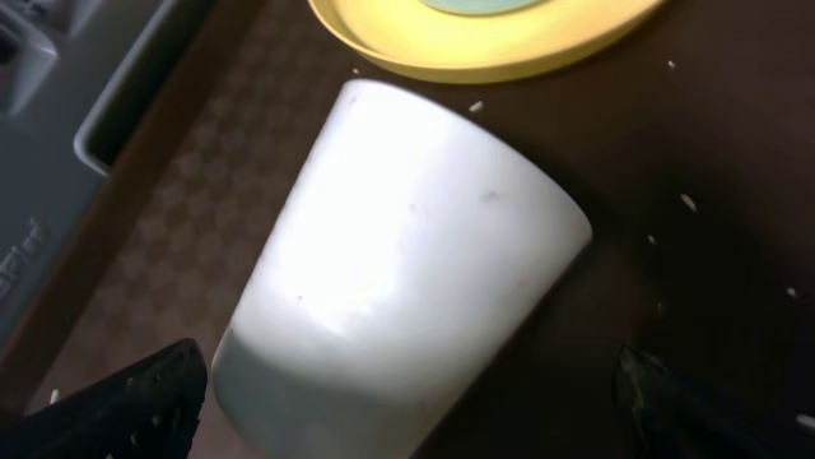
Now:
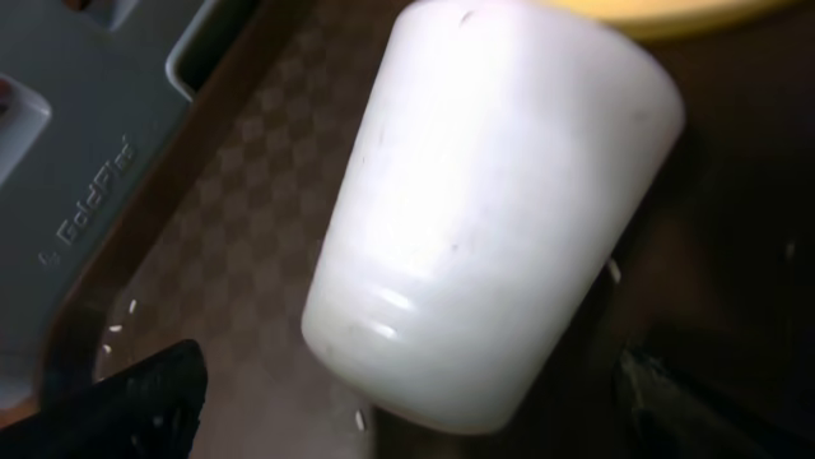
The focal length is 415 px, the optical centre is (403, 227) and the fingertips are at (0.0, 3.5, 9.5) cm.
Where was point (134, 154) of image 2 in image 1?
[45, 236]
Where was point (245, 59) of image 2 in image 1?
[158, 130]
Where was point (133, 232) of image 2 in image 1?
[50, 316]
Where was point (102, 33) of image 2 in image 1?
[5, 117]
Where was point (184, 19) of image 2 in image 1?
[91, 98]
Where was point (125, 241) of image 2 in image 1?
[42, 327]
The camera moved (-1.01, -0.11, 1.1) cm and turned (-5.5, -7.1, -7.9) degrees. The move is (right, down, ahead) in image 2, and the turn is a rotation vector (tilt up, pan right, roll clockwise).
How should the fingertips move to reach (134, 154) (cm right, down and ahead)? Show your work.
In image 1: (45, 236)
Lens distortion: small
With the camera's turn undone = (45, 236) rotated by (5.5, 7.1, 7.9) degrees = (129, 155)
Parallax in x = 129 - 134 = -5 px, too small to triangulate
Estimated depth ≈ 18.1 cm
Right of the camera ≈ -11.9 cm
Down from the camera ≈ -3.2 cm
Offset = (right, down, depth) - fingertips = (-11.9, -3.2, 18.1) - (0.0, 3.5, 9.5) = (-11.9, -6.7, 8.6) cm
Is that point where the fingertips would close? no
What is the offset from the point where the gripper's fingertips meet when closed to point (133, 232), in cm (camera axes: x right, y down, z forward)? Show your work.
In image 1: (50, 316)
Lens distortion: small
With the camera's turn undone = (50, 316) rotated by (5.5, 7.1, 7.9) degrees = (128, 228)
Parallax in x = 128 - 133 = -5 px, too small to triangulate
Estimated depth ≈ 18.5 cm
Right of the camera ≈ -12.2 cm
Down from the camera ≈ 0.2 cm
Offset = (right, down, depth) - fingertips = (-12.2, 0.2, 18.5) - (0.0, 3.5, 9.5) = (-12.2, -3.3, 9.0) cm
Is that point where the fingertips would close? no
